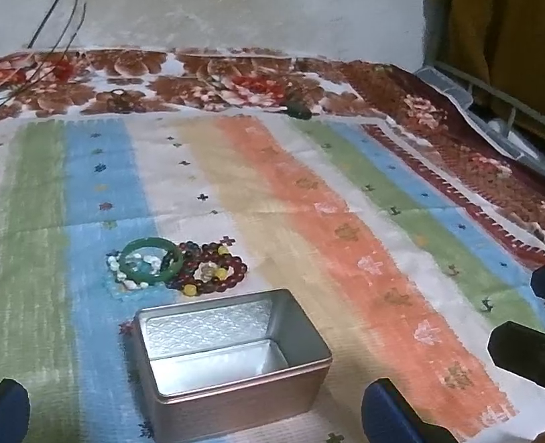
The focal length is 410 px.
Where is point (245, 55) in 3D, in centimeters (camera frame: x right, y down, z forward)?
(-6.4, -50.0, 117.0)

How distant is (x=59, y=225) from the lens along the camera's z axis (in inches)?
19.30

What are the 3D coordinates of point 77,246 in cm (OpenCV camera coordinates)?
(-23.4, 2.7, 45.8)

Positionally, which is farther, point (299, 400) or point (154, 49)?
point (154, 49)

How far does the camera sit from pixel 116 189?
58.2cm

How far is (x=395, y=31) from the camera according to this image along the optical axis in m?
1.33

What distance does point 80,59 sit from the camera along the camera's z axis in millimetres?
974

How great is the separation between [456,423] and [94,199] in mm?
541

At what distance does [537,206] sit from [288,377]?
2.888 ft

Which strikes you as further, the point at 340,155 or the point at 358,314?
the point at 340,155

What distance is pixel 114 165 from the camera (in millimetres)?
641

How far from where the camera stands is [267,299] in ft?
1.20

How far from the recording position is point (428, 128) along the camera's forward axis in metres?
1.18

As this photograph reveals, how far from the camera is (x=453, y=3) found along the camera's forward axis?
1155mm

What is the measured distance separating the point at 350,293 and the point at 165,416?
29.5 centimetres

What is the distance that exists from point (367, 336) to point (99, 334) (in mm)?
282

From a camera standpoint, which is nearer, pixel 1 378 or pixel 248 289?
pixel 1 378
